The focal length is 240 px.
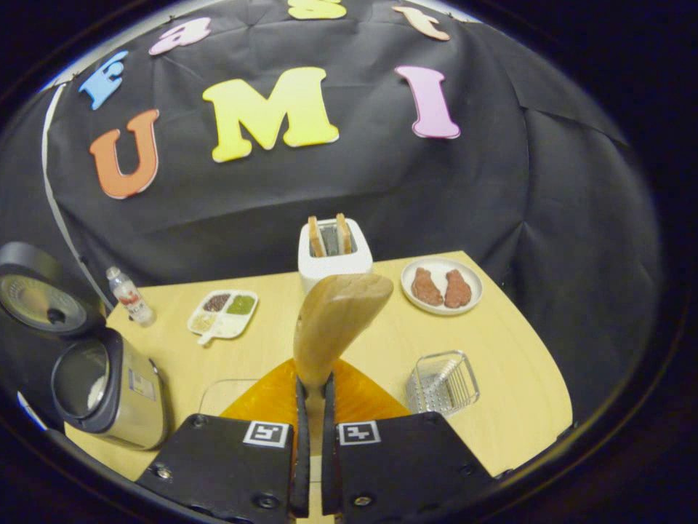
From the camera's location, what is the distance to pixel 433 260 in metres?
0.612

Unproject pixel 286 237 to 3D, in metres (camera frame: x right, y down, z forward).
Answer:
(-0.183, -0.083, 0.675)

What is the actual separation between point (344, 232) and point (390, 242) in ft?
1.149

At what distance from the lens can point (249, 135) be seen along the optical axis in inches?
20.35

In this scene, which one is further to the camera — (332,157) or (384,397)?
(332,157)

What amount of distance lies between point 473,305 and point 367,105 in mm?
639

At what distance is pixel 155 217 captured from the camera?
0.541 meters

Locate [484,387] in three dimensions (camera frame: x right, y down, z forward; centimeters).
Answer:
(24.9, 23.8, 30.0)

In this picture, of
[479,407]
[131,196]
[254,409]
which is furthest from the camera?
[131,196]

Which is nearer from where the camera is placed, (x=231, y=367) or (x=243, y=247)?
(x=231, y=367)

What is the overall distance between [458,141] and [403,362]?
73.2cm

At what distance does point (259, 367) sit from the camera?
0.370m

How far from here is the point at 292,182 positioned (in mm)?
605

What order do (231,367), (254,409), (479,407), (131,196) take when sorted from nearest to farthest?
(254,409)
(479,407)
(231,367)
(131,196)

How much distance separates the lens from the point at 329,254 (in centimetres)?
46.7

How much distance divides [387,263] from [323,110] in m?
0.525

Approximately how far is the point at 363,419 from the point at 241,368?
1.273 feet

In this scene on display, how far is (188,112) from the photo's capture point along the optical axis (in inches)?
16.50

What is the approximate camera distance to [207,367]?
0.356 metres

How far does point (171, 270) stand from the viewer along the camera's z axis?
2.093ft

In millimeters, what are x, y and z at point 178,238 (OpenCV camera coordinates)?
(-532, -90, 594)

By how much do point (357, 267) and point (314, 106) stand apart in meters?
0.524

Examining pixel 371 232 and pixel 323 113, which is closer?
pixel 323 113
